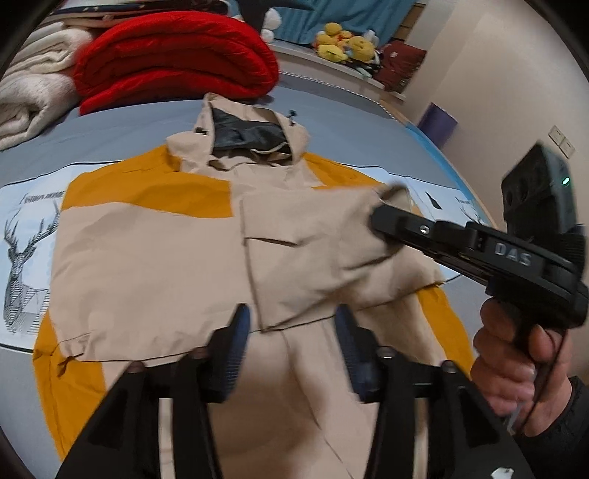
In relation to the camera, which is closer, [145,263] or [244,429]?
[244,429]

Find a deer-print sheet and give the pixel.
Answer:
(26,235)

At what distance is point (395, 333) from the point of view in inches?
10.39

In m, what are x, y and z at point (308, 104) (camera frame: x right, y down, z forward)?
(0.054, -0.493, 0.646)

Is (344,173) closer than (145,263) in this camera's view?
No

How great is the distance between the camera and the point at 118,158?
0.28m

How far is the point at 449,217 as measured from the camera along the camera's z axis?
54.0 centimetres

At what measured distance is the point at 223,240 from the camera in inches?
10.01

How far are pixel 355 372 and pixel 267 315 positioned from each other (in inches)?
5.83

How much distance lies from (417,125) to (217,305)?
139.4 cm

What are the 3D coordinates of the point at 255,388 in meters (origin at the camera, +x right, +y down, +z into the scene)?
(-0.035, 0.130, 0.180)

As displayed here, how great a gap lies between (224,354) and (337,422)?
185 millimetres

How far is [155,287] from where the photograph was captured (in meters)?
0.19

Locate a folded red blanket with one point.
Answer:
[176, 55]

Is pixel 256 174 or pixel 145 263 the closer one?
pixel 145 263

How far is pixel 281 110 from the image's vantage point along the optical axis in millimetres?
543

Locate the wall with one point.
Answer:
(515,74)

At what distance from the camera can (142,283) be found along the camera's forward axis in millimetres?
190

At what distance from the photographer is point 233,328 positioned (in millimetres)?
92

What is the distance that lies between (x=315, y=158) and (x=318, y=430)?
0.44 meters
